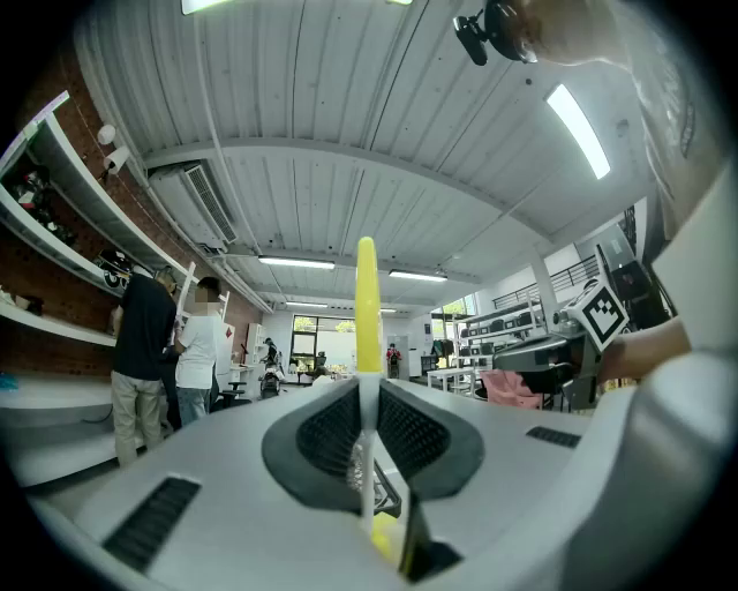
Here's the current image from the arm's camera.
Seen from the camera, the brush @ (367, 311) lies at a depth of 0.10 m.
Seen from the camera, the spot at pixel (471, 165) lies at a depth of 1.39 m.
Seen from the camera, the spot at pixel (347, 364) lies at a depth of 5.19 m.
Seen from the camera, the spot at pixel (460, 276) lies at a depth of 3.63 m.
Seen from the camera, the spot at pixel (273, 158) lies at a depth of 1.35 m.
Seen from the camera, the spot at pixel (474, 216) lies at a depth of 2.07 m.
